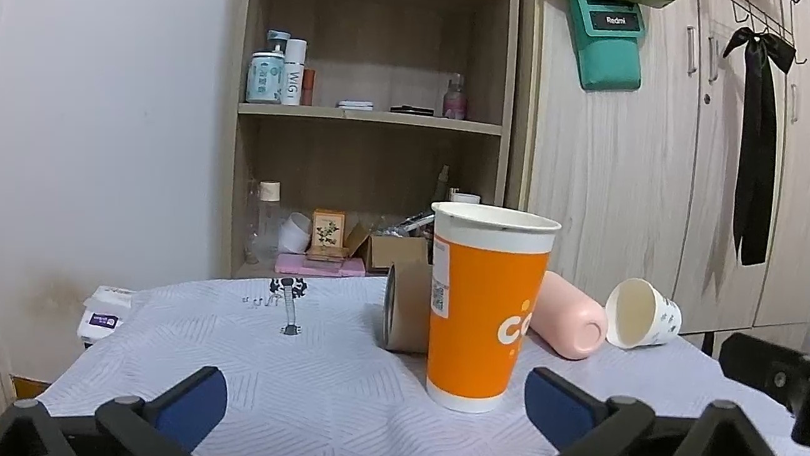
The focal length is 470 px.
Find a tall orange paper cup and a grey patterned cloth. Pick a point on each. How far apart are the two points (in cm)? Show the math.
Tall orange paper cup: at (491, 253), depth ≈ 27.7 cm
Grey patterned cloth: at (328, 413), depth ≈ 29.6 cm
Offset across the image ≈ 14.6 cm
Depth offset = 29.6 − 27.7 = 1.9 cm
Straight-line distance = √(offset across the image² + depth offset²) = √(14.6² + 1.9²) = 14.7 cm
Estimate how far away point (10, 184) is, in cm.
104.5
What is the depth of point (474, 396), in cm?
31.0
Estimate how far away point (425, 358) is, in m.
0.386
